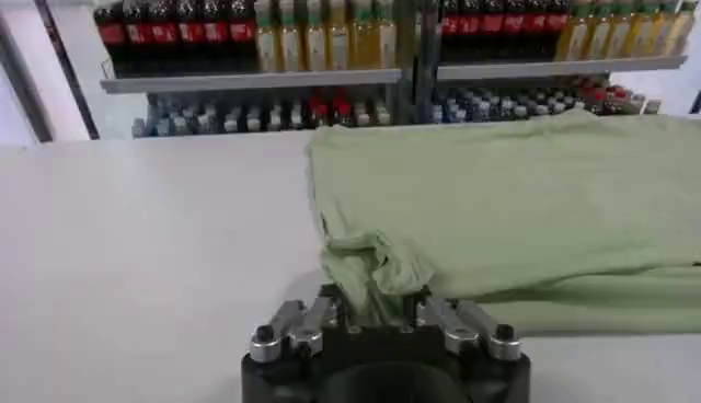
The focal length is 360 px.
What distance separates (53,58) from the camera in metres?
1.558

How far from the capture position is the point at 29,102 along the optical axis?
1.598m

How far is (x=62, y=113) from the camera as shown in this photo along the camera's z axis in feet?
5.481

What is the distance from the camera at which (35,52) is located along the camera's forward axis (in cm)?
153.8

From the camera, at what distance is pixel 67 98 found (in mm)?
1640

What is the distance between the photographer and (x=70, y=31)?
0.954 m

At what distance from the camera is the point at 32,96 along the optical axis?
1595mm

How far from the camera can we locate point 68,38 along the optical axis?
0.948 metres

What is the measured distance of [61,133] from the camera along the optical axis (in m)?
1.711
